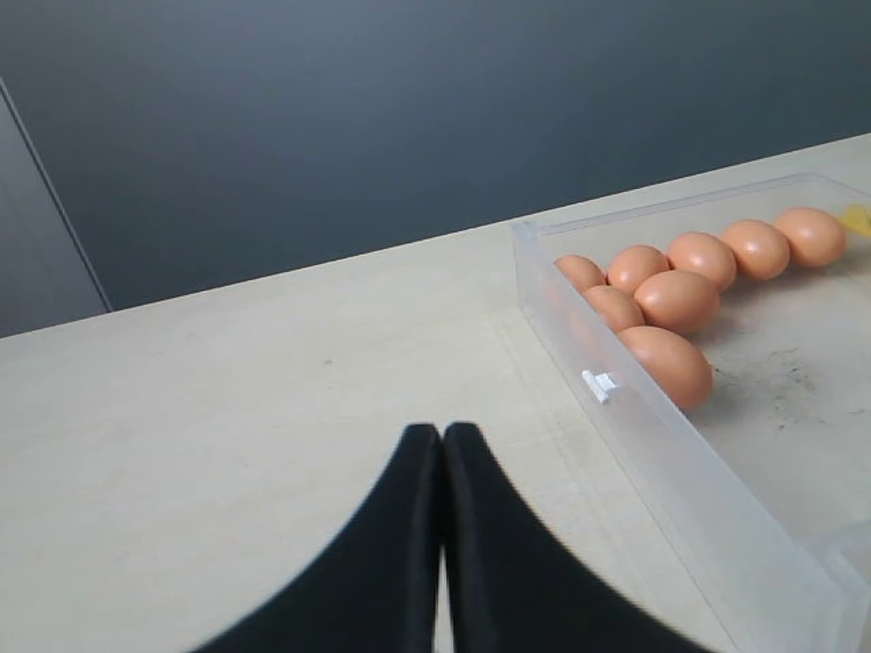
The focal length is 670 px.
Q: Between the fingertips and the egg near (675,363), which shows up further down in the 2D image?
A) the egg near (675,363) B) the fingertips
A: B
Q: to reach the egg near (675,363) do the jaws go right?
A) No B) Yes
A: B
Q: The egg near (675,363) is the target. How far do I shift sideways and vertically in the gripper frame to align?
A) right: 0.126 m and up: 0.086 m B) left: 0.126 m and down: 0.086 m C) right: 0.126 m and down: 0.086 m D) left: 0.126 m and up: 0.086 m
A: C
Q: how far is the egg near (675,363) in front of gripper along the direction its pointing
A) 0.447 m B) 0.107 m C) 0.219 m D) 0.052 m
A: C
